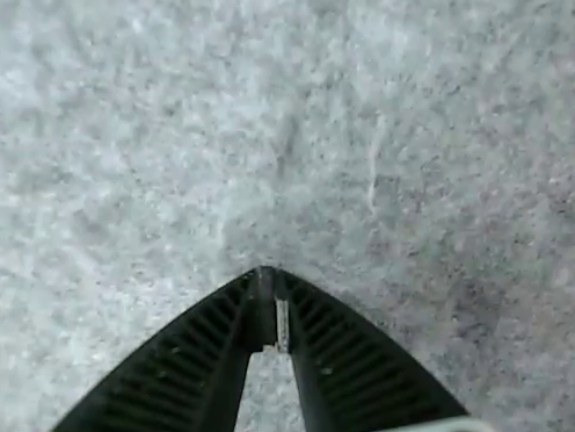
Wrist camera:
Compute the depth of the point at 133,308 in camera coordinates. (in centimeters) A rough figure will do. Number only.
=> 12
distance from camera to the point at 392,353 (centimeters)? A rough figure will do. Number only.
=> 10
Kindly provide the distance between the point at 329,357 and the point at 219,288. (in centimeters) A rough figure will do. Number only.
=> 3
what is distance of the point at 37,191 to the camera
(in centimeters) A rough figure will do. Number only.
=> 11
How far is the point at 15,130 located from the point at 133,308 (centimeters)? A rough figure will do. Number only.
=> 4
